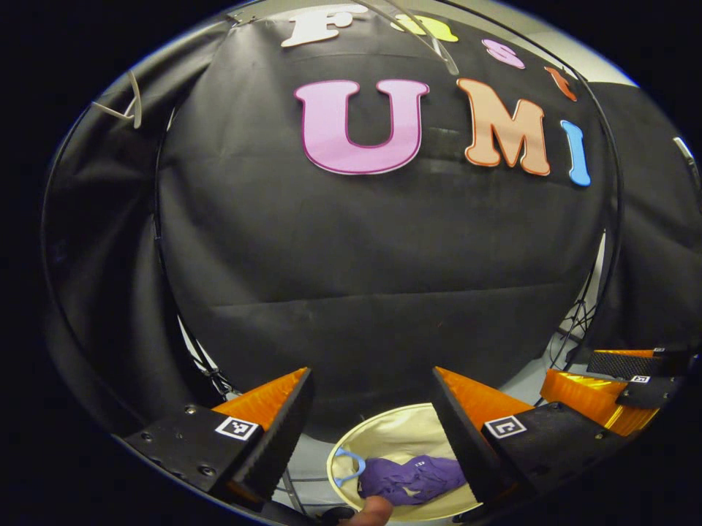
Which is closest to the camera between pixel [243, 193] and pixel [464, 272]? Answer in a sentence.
Of pixel [243, 193] and pixel [464, 272], the camera is closer to pixel [243, 193].
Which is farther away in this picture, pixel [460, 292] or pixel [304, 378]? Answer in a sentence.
Of the pair pixel [460, 292] and pixel [304, 378], the one farther out is pixel [460, 292].
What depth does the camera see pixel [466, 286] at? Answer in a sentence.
Pixel [466, 286] appears at a camera distance of 52.3 centimeters.
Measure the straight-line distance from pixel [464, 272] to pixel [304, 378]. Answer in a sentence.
The straight-line distance between pixel [464, 272] and pixel [304, 378] is 48.6 centimeters.
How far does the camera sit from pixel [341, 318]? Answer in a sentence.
From where the picture was taken, pixel [341, 318] is about 51.2 centimeters away.
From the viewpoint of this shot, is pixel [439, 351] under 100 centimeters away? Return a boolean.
true
